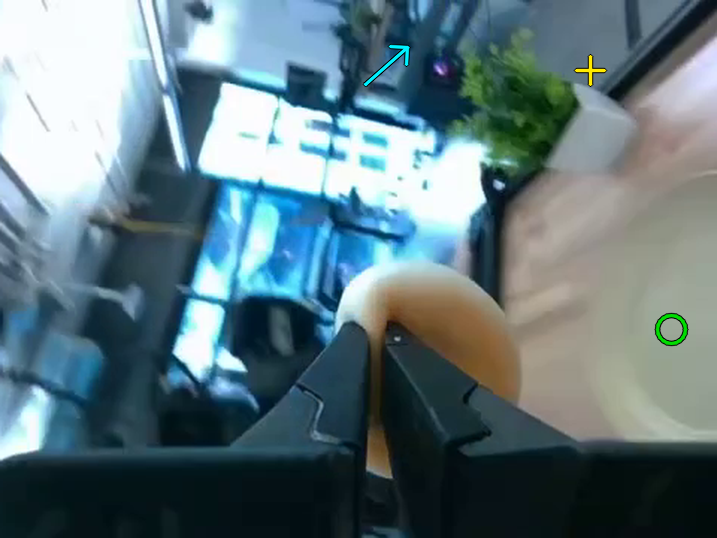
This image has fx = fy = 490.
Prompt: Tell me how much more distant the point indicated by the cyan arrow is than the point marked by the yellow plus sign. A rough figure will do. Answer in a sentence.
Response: My estimate is 141 centimeters.

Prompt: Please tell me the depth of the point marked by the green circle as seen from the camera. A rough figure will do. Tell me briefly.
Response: Estimated at 37 centimeters.

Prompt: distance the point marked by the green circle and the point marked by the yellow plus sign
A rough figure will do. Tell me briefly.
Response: Close to 215 centimeters.

